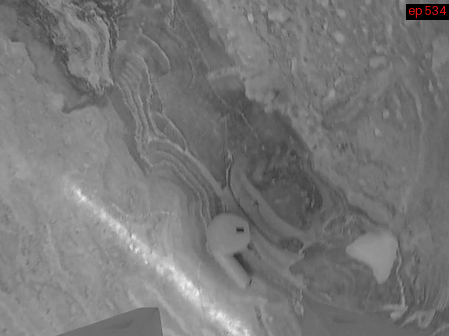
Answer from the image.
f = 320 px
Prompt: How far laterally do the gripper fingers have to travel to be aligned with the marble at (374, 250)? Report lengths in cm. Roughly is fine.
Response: 6 right

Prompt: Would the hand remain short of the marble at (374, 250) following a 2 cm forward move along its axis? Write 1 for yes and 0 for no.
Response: 1

